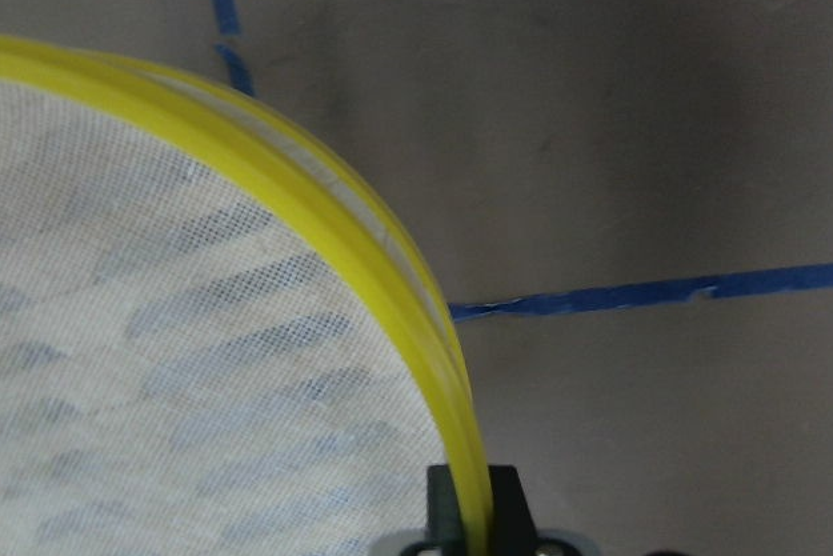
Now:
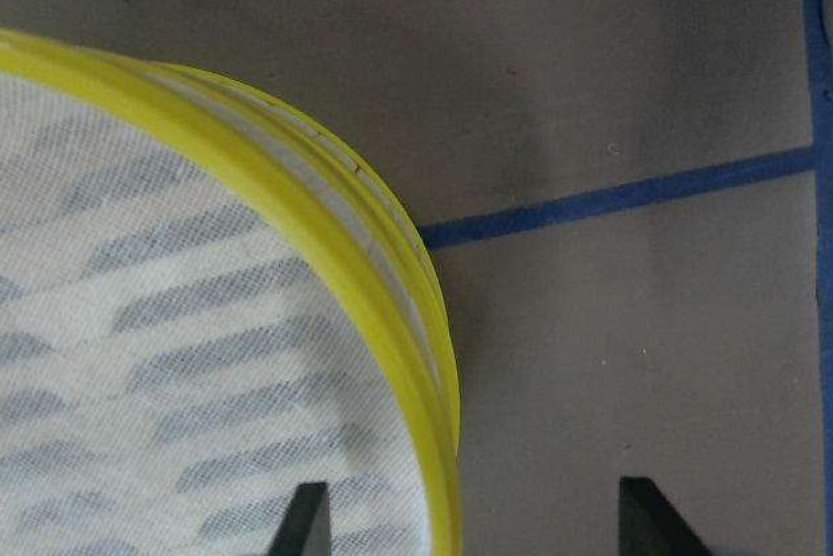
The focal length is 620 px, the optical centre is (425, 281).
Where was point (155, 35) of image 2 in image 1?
out of view
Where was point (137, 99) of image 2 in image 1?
moved
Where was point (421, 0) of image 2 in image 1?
out of view
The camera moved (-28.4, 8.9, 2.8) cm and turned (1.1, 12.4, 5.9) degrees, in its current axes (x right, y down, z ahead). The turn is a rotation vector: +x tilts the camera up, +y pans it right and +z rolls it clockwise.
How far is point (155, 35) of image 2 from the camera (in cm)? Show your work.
Match in image 1: out of view, so can't triangulate
Estimated depth ≈ 22.2 cm
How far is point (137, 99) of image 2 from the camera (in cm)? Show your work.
Match in image 1: it moved, so can't triangulate
Estimated depth ≈ 11.3 cm
